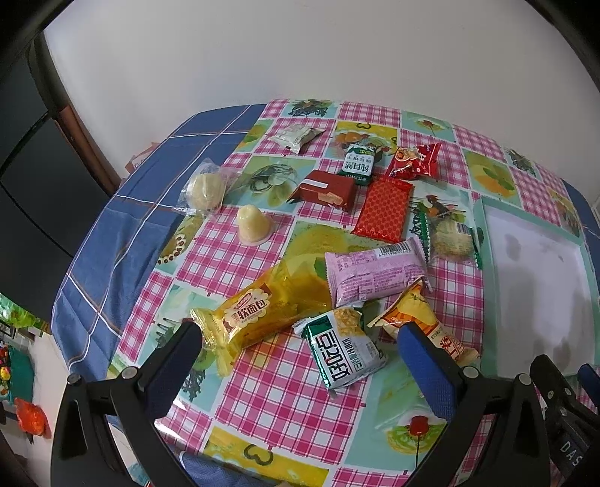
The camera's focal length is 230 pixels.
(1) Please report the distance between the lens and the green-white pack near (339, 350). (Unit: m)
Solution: 0.175 m
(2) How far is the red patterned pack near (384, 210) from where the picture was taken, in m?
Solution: 0.264 m
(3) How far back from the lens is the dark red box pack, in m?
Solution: 0.273 m
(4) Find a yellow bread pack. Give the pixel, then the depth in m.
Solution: (259, 313), 0.180 m
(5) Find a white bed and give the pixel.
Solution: No white bed in view
